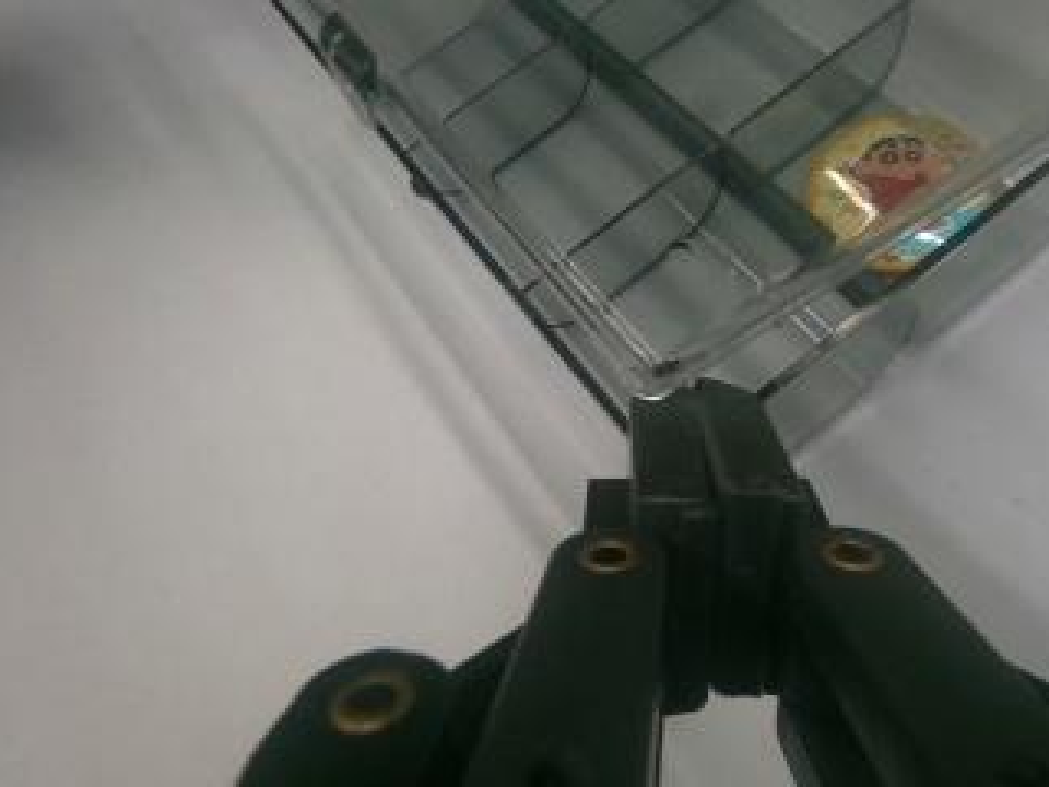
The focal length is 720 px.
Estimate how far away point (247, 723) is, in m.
0.161
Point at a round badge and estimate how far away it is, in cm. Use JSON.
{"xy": [896, 152], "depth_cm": 17.4}
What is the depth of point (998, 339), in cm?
16.2
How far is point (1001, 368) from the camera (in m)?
0.159
